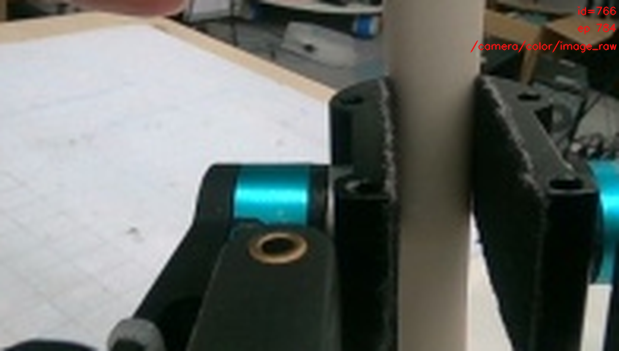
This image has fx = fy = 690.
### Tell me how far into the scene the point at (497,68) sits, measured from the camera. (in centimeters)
~179 cm

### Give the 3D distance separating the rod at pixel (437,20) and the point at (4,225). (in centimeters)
~35 cm

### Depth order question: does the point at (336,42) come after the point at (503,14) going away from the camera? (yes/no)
yes

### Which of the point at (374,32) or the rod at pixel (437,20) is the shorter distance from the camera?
the rod at pixel (437,20)

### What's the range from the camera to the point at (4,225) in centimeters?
~39 cm

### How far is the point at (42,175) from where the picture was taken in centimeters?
~43 cm

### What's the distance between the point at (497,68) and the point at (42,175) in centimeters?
~154 cm

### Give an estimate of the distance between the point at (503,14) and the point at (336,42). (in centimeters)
~74 cm

